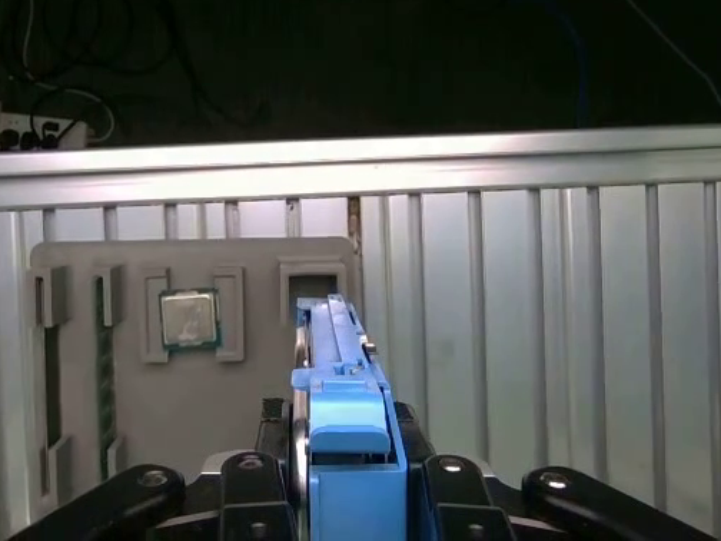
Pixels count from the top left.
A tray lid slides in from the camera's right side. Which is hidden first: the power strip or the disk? The disk.
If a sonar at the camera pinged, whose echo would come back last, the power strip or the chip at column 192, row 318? The power strip.
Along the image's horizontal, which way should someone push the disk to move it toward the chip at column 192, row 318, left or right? Left.
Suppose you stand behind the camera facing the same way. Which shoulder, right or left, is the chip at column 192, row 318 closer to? Left.
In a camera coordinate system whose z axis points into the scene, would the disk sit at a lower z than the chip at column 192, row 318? Yes.
